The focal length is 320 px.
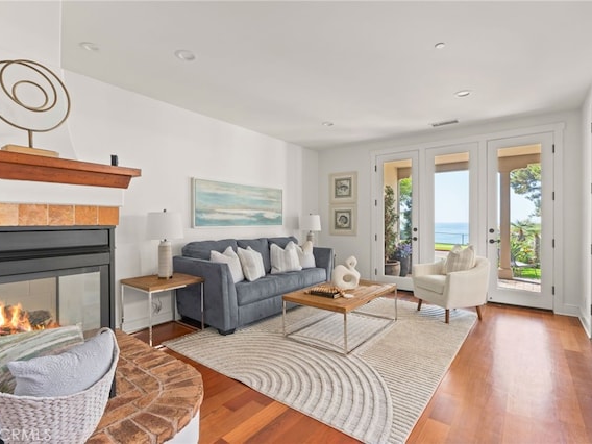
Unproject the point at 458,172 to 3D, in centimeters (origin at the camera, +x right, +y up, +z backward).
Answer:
(236, 72, -468)

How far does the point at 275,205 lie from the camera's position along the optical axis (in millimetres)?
5237

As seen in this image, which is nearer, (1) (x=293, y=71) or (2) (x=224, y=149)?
(1) (x=293, y=71)

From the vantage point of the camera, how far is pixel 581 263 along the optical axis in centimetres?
379

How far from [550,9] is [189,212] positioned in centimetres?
374

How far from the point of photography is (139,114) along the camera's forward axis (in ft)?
11.4

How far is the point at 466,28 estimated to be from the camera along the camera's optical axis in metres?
2.23

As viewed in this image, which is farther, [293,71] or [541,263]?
[541,263]

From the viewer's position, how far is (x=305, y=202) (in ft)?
19.5

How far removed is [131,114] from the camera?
11.2 feet

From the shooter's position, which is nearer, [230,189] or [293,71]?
[293,71]

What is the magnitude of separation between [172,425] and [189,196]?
9.97 feet

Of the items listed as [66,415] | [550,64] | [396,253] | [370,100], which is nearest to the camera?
[66,415]

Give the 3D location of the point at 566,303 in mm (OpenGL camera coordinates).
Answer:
(3310, -1000, -3903)

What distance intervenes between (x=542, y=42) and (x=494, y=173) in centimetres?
226

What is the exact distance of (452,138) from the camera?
4692 mm

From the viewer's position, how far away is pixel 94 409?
3.76ft

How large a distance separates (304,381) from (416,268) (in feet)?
7.69

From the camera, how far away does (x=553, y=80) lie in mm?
3064

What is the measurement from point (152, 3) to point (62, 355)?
2.00 m

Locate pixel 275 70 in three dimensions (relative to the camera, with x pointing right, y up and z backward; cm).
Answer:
(-18, 135, -288)

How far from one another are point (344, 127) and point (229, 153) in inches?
66.2

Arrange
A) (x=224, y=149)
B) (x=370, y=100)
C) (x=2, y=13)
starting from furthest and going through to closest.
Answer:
(x=224, y=149) → (x=370, y=100) → (x=2, y=13)
